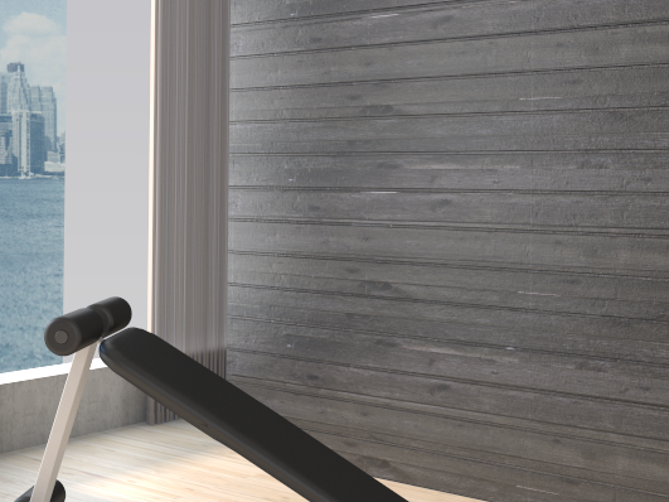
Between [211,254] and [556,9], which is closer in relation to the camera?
[556,9]

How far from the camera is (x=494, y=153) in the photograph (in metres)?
3.70

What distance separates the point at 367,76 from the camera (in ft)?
13.0

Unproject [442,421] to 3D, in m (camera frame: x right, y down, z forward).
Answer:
(0.36, 0.57, 3.86)

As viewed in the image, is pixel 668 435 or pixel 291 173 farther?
pixel 291 173

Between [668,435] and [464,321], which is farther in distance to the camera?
[464,321]

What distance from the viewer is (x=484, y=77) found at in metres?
3.71

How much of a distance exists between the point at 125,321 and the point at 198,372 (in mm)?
235

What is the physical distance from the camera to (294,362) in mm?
4200

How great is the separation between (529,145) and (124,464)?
1830mm

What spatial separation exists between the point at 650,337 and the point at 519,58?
0.95 meters

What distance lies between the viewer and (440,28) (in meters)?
3.79

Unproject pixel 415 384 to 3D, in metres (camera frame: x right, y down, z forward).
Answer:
(0.27, 0.45, 3.91)

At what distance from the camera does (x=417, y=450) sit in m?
3.92

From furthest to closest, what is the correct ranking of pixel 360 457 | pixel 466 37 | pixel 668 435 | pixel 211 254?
pixel 211 254 → pixel 360 457 → pixel 466 37 → pixel 668 435

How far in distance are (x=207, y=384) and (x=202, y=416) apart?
202mm

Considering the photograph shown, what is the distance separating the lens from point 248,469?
4.06 metres

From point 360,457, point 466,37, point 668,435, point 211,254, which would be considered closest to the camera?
point 668,435

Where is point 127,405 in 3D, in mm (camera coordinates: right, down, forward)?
(-871, 651, 4704)

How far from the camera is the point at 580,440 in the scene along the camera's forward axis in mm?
3584

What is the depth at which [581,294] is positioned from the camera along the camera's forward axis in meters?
3.56

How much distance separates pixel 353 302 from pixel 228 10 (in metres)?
1.69

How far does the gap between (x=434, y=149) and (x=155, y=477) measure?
1487 millimetres
